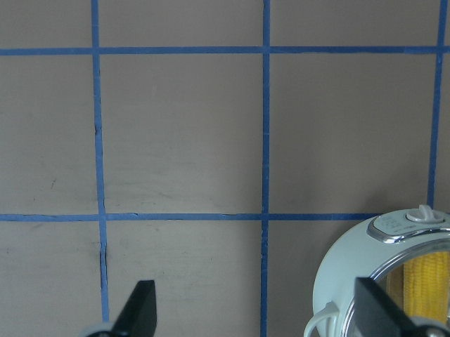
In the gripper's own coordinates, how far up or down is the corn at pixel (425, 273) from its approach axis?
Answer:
down: 9.1 cm
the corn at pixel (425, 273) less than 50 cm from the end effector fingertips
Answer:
yes
